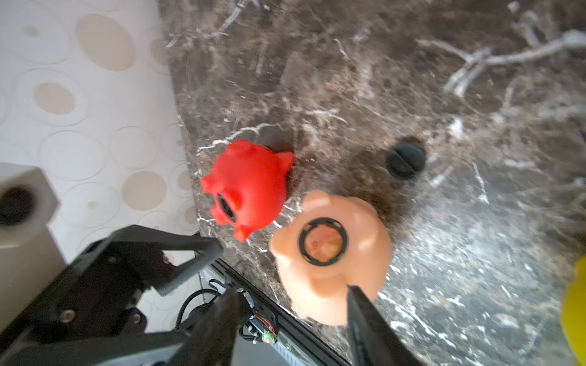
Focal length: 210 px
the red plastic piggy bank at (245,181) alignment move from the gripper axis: left 6 centimeters, down 2 centimeters
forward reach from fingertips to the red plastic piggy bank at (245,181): 16 centimeters
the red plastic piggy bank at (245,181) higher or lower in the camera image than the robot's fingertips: higher
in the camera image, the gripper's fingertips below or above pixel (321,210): below
